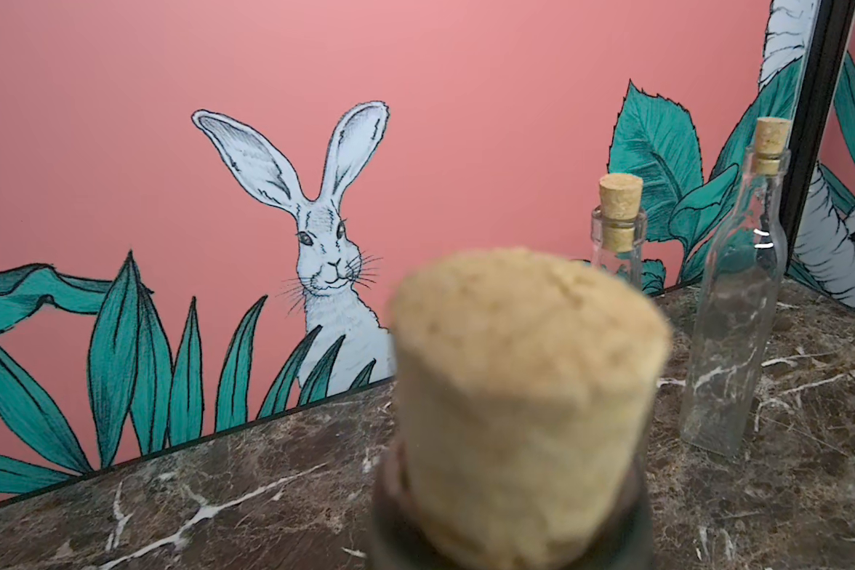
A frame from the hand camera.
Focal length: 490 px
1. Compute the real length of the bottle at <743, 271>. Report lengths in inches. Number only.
10.7
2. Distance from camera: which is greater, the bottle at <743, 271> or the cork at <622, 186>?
bottle
